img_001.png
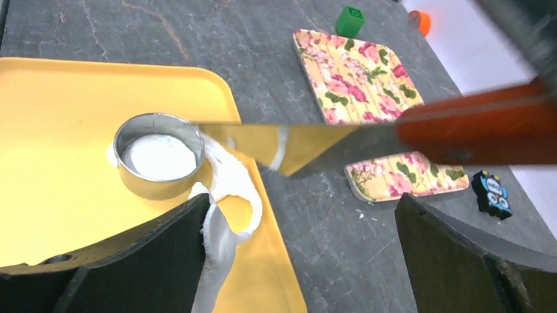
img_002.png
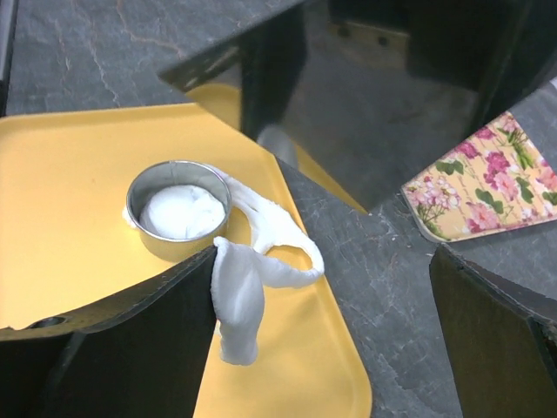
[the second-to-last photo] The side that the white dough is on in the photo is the left.
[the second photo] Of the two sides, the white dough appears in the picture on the left.
